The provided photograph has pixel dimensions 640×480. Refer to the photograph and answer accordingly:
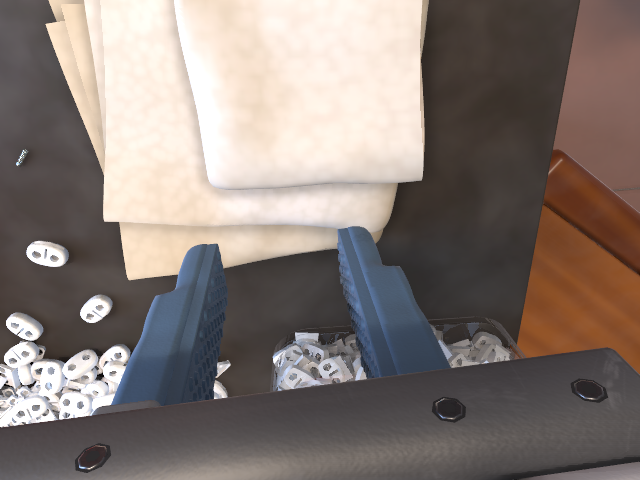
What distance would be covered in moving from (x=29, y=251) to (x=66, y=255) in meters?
0.021

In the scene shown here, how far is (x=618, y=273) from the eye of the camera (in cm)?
74.7

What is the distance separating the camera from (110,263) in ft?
1.022

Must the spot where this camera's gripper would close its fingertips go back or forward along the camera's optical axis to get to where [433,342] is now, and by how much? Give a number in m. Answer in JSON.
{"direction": "back", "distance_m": 0.061}

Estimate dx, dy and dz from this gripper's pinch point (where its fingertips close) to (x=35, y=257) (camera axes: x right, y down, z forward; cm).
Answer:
(-16.3, 0.4, 13.5)

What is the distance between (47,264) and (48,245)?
0.013 meters

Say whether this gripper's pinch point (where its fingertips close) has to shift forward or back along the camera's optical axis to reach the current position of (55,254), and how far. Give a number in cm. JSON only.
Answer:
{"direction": "forward", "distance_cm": 13.4}

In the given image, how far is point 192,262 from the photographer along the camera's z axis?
0.476 feet

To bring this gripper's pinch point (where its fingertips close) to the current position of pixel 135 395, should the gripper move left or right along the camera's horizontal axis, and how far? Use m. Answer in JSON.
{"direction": "left", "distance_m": 0.023}

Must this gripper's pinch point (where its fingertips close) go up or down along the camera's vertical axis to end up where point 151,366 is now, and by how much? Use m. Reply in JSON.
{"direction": "down", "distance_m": 0.020}

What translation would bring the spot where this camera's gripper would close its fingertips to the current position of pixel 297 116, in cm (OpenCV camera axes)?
(0.2, -6.9, 7.7)

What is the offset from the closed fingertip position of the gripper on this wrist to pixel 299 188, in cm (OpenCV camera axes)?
(0.2, -3.6, 10.4)

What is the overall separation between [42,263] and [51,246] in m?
0.013

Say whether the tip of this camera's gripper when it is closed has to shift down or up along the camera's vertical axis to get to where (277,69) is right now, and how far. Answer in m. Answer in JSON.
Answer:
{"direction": "up", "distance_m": 0.089}

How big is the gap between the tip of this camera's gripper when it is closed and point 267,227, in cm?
13.0

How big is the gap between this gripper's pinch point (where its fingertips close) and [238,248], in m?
0.135

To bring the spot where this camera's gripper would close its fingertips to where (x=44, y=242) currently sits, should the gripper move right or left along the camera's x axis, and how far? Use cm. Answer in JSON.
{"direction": "left", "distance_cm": 15.7}

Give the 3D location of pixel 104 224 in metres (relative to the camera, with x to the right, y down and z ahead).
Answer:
(-0.133, -0.010, 0.298)

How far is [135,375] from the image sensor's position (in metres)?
0.101

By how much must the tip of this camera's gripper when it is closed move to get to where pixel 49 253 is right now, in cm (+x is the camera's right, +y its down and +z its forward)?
(-15.3, 0.1, 13.3)
